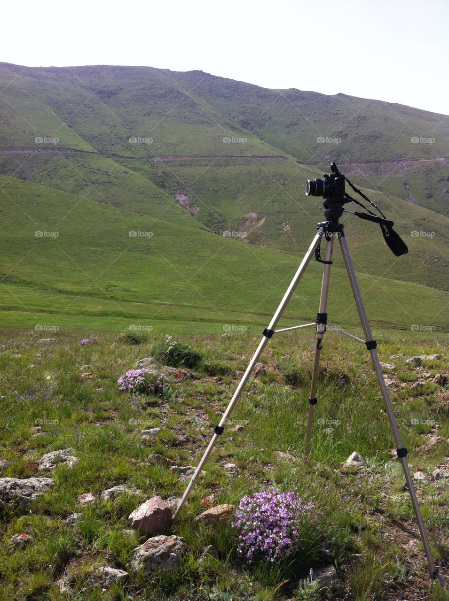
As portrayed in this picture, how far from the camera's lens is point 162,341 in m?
10.2

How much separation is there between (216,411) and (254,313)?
62.3 m

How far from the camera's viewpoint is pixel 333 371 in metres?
8.41

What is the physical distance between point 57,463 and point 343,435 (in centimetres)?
398

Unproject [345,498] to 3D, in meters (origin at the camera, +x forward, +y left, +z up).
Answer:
(4.23, -1.30, -2.13)

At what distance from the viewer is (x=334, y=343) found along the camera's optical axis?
1138cm

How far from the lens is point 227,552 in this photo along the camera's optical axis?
136 inches

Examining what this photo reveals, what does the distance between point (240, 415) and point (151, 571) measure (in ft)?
11.4

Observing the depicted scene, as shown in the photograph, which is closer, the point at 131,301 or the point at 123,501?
the point at 123,501

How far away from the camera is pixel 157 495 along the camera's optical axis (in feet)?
13.9

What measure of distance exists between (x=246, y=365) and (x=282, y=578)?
20.3ft

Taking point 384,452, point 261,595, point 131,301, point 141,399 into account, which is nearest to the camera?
point 261,595

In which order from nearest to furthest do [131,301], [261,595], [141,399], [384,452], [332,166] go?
[261,595], [332,166], [384,452], [141,399], [131,301]

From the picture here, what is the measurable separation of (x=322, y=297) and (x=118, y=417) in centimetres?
373

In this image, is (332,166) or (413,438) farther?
(413,438)

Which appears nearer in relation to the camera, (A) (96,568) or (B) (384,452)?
(A) (96,568)

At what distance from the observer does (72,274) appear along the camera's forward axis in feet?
251

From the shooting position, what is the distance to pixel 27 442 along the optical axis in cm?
507

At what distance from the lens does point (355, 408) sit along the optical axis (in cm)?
684

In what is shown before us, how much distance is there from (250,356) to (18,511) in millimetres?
6964

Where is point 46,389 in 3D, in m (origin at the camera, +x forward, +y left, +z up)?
(6.75, 3.06, -1.53)

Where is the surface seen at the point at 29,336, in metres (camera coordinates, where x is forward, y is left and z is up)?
(22.03, 10.93, -2.04)

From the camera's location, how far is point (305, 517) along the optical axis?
11.8ft
